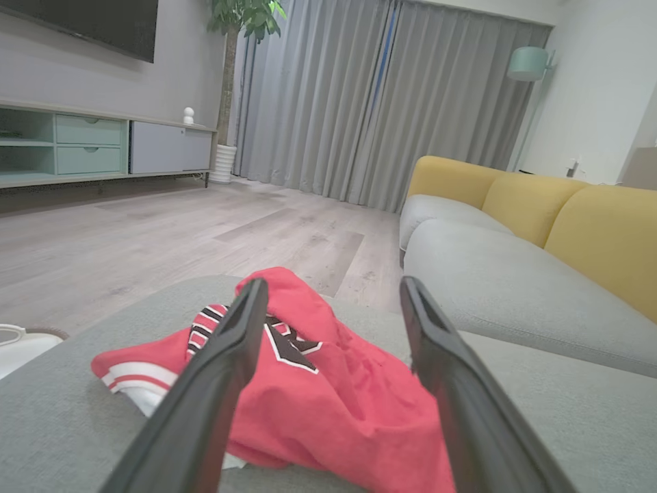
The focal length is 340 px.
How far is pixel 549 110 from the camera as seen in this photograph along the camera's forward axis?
8.619ft

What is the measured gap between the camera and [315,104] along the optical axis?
11.773ft

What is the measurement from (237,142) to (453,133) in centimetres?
231.6

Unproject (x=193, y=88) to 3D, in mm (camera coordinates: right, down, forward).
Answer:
(-1164, -1360, 2929)

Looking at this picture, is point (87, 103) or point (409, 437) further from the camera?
point (87, 103)

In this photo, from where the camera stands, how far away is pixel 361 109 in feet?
11.530

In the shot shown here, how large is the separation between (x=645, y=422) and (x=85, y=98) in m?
2.645

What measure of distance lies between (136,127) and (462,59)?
9.588 feet

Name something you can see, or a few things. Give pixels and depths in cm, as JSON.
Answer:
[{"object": "yellow-backed sofa", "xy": [647, 239], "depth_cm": 94.7}, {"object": "garment", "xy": [331, 398], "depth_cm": 20.3}]

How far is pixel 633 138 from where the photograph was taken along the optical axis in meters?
1.555

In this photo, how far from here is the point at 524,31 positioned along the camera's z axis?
307.6 centimetres

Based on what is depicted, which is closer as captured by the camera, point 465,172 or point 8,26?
point 8,26

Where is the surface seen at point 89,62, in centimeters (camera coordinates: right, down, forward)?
(-138.8, -107.2, 194.9)

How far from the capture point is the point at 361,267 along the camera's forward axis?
1762mm

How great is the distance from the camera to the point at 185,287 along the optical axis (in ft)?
1.410

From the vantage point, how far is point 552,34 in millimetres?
2982

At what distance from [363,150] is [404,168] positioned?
1.573 feet

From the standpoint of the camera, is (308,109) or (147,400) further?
(308,109)
